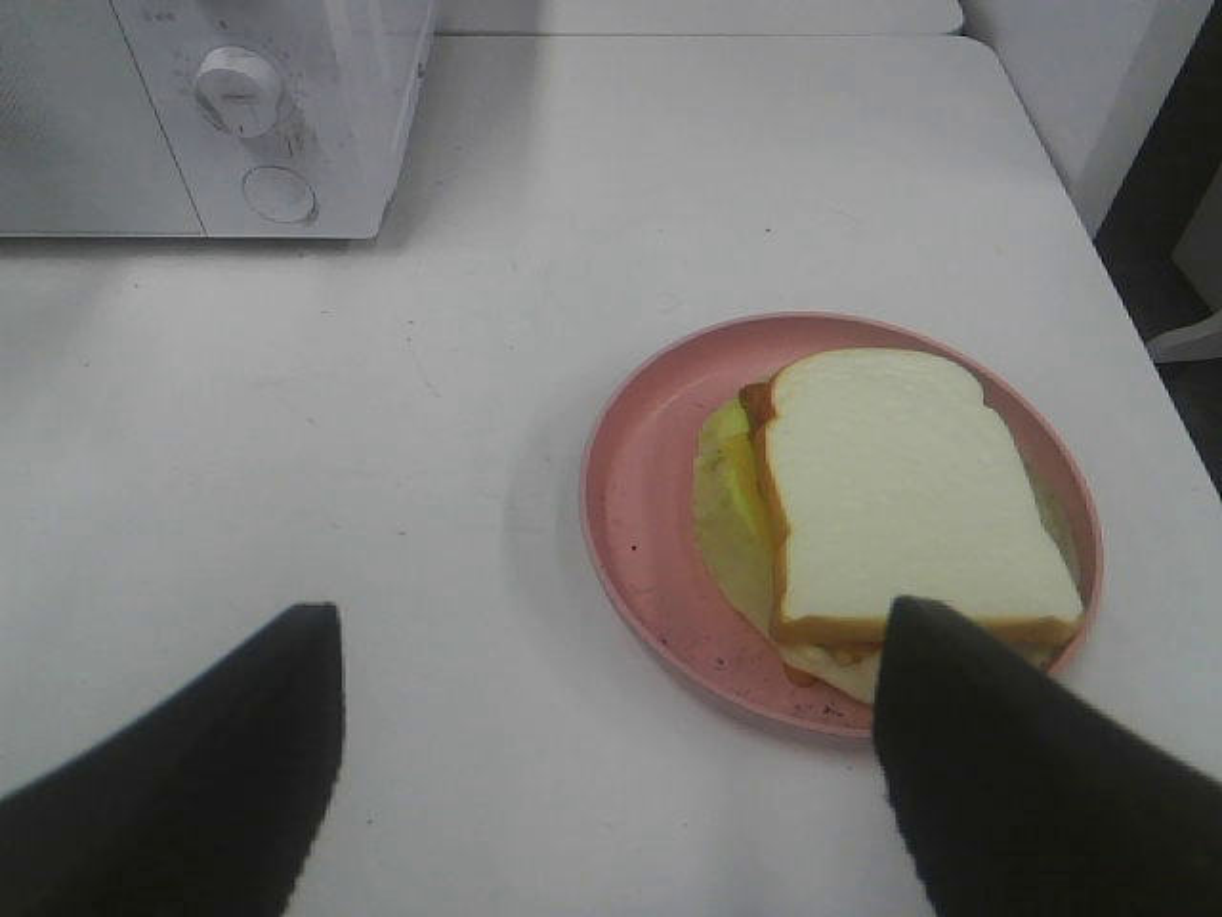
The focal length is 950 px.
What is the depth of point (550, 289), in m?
0.518
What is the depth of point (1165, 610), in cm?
39.5
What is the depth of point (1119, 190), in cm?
59.8
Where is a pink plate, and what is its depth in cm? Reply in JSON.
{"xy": [659, 583], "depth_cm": 39.3}
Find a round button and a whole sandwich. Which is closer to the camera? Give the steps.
Round button: at (277, 191), depth ~ 49.4 cm
Whole sandwich: at (863, 482), depth ~ 36.2 cm
Depths: 36.2 < 49.4
Answer: whole sandwich
